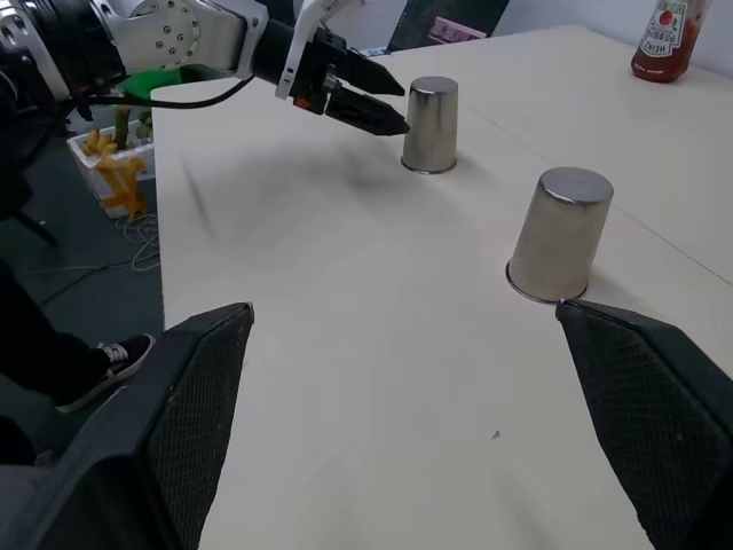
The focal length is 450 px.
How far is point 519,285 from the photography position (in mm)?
319

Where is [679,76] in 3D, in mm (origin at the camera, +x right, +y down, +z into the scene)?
(439, -273, 615)

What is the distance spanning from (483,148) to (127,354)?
1.082 meters

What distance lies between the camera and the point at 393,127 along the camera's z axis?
1.293ft

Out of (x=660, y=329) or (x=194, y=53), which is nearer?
(x=660, y=329)

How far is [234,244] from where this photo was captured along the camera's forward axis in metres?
0.370

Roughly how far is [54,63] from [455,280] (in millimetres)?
313

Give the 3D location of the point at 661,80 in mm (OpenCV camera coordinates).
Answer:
(413, -266, 613)

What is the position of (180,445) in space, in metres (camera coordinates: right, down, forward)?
(-0.026, 0.025, 0.065)

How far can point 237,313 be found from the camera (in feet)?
0.312

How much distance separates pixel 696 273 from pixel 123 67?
0.445 m

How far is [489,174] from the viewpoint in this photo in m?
0.442

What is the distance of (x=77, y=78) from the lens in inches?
12.27

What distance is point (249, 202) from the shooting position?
414mm

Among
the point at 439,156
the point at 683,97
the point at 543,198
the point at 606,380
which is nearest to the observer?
the point at 606,380

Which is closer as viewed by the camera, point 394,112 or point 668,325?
point 668,325

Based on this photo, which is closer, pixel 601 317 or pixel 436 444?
pixel 601 317

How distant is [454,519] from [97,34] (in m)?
0.368

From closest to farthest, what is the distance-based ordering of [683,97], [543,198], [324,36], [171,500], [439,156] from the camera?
1. [171,500]
2. [543,198]
3. [324,36]
4. [439,156]
5. [683,97]

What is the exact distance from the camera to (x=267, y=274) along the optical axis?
0.342 m

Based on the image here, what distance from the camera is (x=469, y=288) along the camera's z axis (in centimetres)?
32.3

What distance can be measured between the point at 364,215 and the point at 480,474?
23.4 centimetres

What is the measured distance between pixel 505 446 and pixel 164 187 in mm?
380
